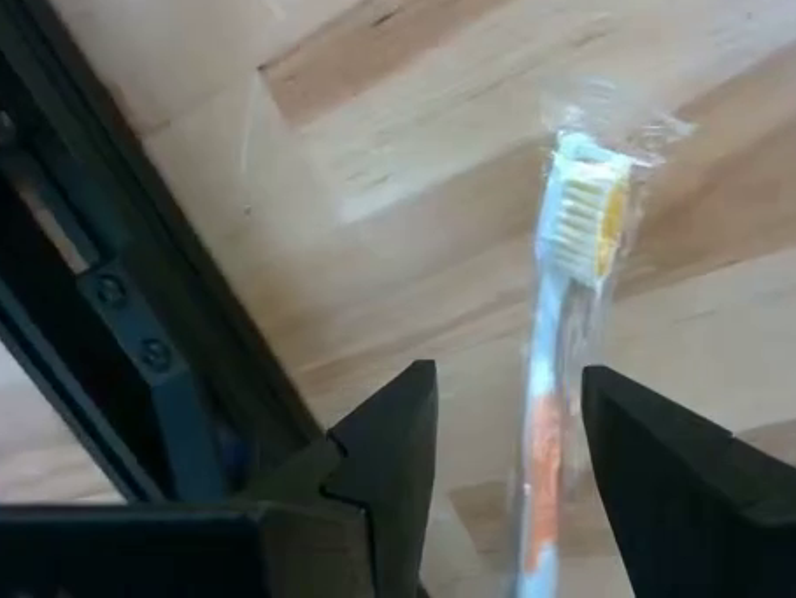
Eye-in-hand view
[request] How far forward until the jaws are level with the orange-handled toothbrush at pixel column 544, row 441?
[reply] 4.0 cm or so.
[request] State the lateral offset of the orange-handled toothbrush at pixel column 544, row 441 with respect to the gripper tips.
[reply] I'd say 1.4 cm right.
